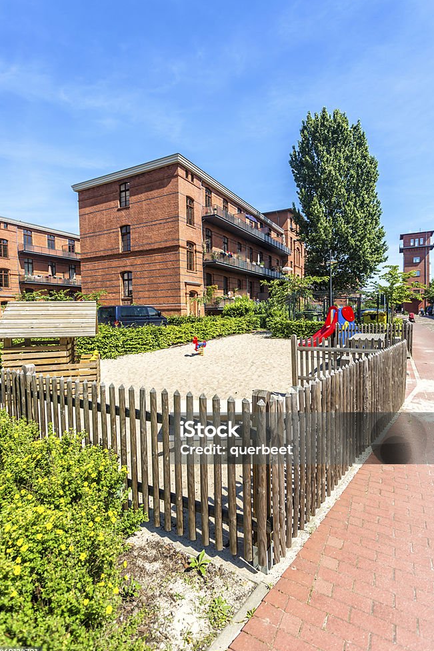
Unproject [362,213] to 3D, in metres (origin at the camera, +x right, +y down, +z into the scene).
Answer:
(13.43, -10.34, 30.67)

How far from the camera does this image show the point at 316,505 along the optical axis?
362cm

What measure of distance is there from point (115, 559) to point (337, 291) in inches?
1043

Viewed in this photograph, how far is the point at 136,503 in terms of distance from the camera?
3554 mm

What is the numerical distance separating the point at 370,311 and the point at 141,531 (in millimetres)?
33553

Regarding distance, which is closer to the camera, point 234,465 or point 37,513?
point 37,513

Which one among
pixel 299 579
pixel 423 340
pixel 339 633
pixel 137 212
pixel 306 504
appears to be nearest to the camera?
pixel 339 633

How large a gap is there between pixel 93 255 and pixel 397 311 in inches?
2221

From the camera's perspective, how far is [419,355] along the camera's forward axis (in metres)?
14.9

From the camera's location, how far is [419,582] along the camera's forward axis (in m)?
2.66

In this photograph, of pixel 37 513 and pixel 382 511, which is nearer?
pixel 37 513

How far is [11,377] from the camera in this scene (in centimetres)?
494

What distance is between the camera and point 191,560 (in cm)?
286

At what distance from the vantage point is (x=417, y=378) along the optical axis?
9.97 m

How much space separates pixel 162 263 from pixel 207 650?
27.0 metres

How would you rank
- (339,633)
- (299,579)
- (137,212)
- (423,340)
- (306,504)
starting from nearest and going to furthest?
1. (339,633)
2. (299,579)
3. (306,504)
4. (423,340)
5. (137,212)

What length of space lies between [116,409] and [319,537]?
238 cm

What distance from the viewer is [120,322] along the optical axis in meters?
19.3

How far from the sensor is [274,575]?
274 cm

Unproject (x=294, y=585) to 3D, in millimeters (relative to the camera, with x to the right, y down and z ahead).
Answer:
(611, 2046, 2633)

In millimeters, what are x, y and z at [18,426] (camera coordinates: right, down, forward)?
(-2319, 1176, 3889)

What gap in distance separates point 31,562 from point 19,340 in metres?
11.8

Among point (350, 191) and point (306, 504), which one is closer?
point (306, 504)
